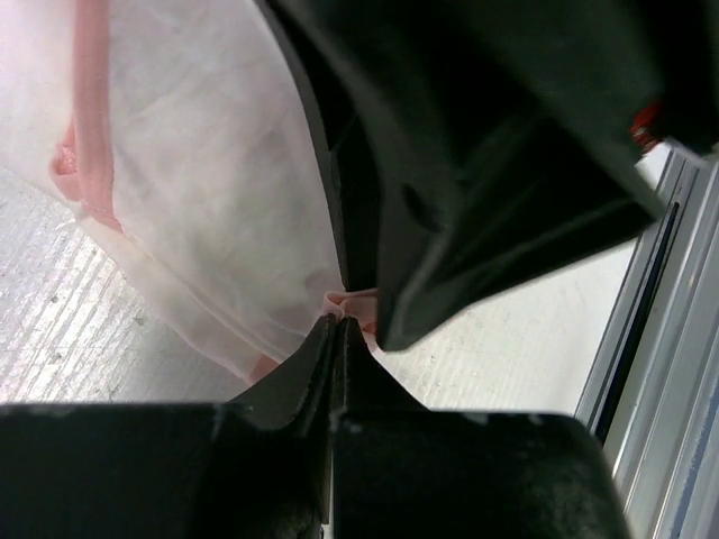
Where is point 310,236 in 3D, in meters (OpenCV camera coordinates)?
(-0.017, -0.014, 0.165)

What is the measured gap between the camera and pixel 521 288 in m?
0.20

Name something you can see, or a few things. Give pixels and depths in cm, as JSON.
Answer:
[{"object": "underwear", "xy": [203, 190], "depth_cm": 15.0}]

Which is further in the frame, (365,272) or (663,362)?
(663,362)

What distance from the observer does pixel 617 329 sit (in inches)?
9.70

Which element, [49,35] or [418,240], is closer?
[418,240]

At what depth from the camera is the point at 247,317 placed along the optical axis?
0.15 metres

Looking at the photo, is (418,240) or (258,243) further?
(258,243)

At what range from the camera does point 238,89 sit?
0.15m

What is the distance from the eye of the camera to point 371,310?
15.7 centimetres

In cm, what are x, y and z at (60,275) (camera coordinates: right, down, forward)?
(-9.1, 0.0, 13.4)

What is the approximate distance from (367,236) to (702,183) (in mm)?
245

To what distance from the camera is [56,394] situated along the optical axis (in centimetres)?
13.3

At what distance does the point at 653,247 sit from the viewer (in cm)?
25.4

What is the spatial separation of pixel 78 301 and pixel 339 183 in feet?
0.30

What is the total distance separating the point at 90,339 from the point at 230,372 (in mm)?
45

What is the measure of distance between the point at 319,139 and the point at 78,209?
8.5 centimetres

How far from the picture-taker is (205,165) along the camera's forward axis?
150mm
